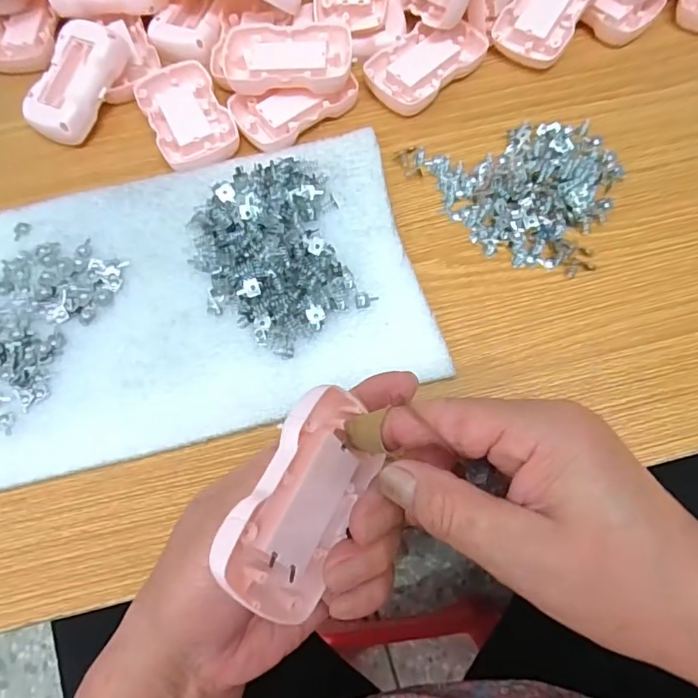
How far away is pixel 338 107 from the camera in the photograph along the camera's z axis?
1.208 ft

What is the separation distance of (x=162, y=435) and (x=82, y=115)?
24.4 cm

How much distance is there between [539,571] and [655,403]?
0.560 ft

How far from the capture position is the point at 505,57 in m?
0.384

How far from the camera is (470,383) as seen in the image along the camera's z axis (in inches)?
11.74

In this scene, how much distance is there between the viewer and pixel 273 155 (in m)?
0.353

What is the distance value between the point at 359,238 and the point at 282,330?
8.0 centimetres

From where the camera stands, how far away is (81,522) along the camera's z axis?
28.4cm

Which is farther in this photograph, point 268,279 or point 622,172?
point 622,172

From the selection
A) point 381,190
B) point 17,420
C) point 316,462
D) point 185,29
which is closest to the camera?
point 316,462

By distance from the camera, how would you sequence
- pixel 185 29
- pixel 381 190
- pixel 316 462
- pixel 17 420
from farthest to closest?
1. pixel 185 29
2. pixel 381 190
3. pixel 17 420
4. pixel 316 462

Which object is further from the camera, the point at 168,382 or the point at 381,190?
the point at 381,190

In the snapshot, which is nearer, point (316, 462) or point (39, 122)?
point (316, 462)

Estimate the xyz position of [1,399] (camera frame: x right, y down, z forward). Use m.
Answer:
(-0.203, 0.030, 0.302)

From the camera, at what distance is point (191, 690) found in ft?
0.711

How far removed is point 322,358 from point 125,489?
13.3 centimetres

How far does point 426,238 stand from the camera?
13.34 inches

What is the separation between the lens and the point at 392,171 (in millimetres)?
358

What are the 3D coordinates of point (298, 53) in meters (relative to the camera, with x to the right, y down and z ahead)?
(-0.036, -0.207, 0.361)

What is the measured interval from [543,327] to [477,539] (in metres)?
0.173

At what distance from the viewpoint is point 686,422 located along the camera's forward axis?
289 millimetres

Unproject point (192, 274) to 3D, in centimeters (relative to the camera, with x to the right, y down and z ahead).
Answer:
(-9.9, -4.7, 32.6)

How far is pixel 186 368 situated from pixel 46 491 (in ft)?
0.338
